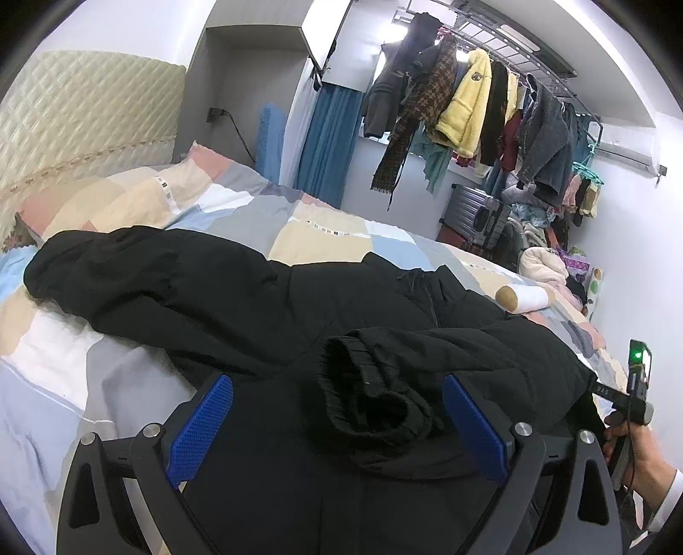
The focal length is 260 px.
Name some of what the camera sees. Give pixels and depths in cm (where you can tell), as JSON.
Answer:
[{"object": "grey suitcase", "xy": [479, 214], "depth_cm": 172.8}, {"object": "cuff", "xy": [366, 405]}, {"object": "large black padded jacket", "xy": [240, 298], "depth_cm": 27.1}, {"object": "quilted headboard", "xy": [77, 123]}]

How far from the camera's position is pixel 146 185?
0.45 m

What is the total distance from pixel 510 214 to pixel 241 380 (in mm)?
2381

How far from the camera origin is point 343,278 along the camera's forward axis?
1.358 ft

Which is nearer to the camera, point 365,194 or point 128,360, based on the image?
point 128,360

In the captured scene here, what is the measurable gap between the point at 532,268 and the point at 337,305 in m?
1.91

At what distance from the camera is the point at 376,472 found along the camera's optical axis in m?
0.16

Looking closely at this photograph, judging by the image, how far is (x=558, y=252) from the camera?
5.040 ft

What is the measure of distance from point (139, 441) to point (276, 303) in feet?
0.86

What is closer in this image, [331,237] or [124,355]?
[124,355]

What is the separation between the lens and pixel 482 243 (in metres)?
1.81

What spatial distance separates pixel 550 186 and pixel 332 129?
167.0 centimetres

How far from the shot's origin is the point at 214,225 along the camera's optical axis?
1.753ft

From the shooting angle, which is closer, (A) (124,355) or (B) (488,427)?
(B) (488,427)

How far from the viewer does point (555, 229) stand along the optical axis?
63.64 inches

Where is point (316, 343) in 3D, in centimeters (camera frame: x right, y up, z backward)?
(-2.4, -5.0, -29.2)

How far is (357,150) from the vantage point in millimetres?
1965

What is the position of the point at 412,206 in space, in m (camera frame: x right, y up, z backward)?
(0.679, 0.847, -2.253)
